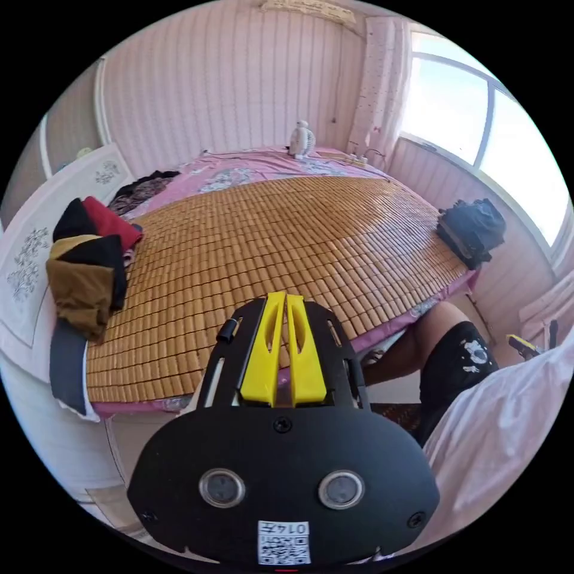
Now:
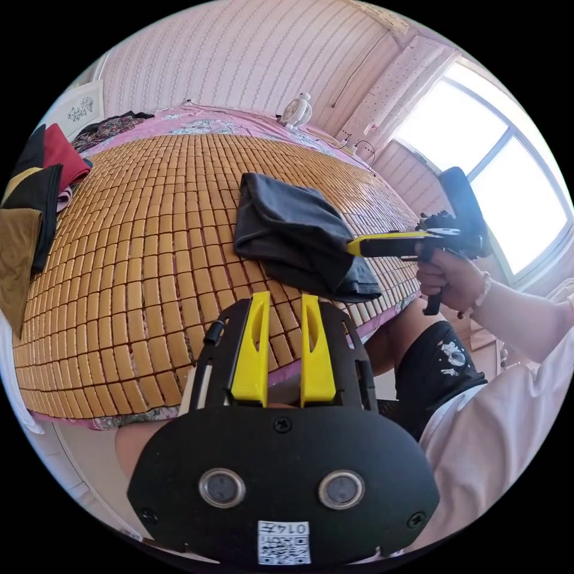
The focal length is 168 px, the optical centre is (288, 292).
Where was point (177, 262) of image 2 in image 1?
[224, 299]
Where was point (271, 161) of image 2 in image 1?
[285, 203]
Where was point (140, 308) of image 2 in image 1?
[203, 329]
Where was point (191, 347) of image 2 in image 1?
hidden
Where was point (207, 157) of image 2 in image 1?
[233, 213]
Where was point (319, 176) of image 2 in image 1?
[329, 204]
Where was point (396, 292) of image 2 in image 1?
[406, 298]
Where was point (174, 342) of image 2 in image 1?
hidden
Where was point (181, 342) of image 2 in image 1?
hidden
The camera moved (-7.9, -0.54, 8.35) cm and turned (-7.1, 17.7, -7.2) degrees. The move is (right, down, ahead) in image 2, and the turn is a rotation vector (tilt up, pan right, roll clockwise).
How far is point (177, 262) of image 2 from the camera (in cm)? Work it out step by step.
Match in image 1: (224, 299)
Lens distortion: too large to triangulate
Depth by eye ≈ 19.1 cm
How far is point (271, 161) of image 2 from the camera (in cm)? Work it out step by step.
Match in image 1: (285, 203)
Lens distortion: too large to triangulate
Depth by eye ≈ 41.9 cm
